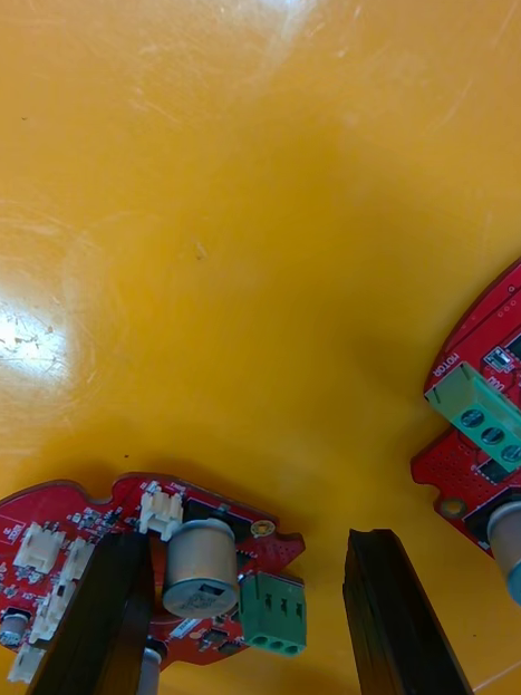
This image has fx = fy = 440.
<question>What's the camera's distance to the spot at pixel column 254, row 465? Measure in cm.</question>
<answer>10.8 centimeters</answer>
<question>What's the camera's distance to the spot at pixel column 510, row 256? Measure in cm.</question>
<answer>8.2 centimeters</answer>
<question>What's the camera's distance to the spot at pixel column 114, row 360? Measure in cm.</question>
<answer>9.8 centimeters</answer>
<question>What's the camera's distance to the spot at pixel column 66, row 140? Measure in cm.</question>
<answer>7.7 centimeters</answer>
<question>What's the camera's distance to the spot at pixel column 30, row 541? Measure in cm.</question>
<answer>9.8 centimeters</answer>
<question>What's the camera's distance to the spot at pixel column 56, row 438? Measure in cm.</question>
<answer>10.8 centimeters</answer>
